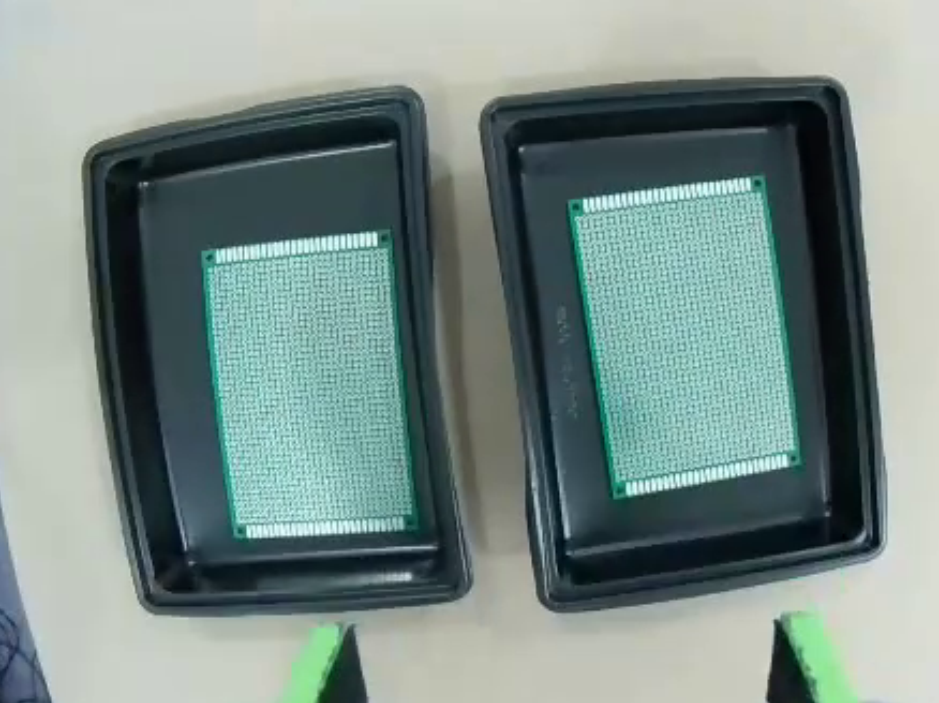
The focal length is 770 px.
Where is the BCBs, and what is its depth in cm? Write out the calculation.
Position in the image: (684, 333)
Edge pixels: (665, 188), (708, 480)
Apparent span = √((708 − 665)² + (480 − 188)²) = 295 px
Actual span ≈ 11.9 cm
Depth = focal length × actual span ÷ apparent span = 770 × 11.9 ÷ 295 = 31.1 cm
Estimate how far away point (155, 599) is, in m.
0.275
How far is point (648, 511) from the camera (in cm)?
31.0
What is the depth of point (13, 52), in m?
0.269
